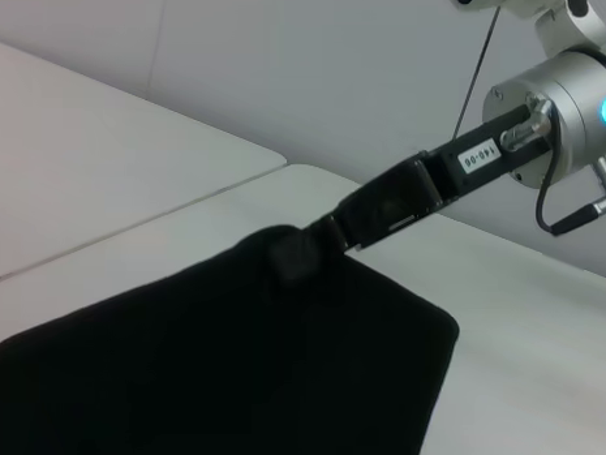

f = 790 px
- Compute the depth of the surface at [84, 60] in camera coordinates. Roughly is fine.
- 100 centimetres
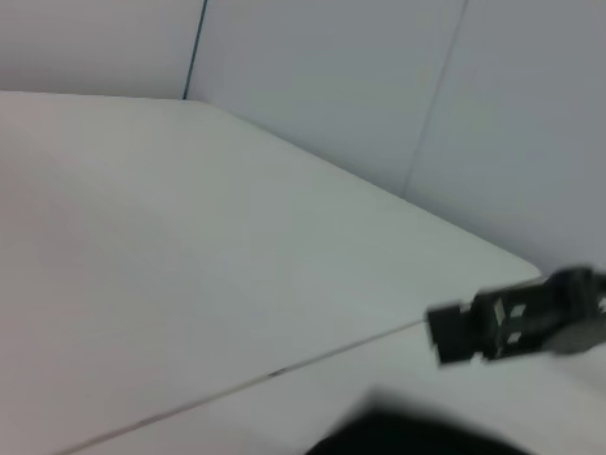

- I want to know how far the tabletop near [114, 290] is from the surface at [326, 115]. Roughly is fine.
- 55 centimetres
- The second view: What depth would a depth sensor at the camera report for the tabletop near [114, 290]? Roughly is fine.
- 57 centimetres
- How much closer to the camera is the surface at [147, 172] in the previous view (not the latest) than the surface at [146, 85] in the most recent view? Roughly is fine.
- 35 centimetres
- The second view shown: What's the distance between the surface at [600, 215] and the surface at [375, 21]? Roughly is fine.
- 36 centimetres
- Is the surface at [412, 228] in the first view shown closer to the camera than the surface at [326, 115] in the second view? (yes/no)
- yes
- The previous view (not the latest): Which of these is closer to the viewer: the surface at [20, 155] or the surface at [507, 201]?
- the surface at [20, 155]
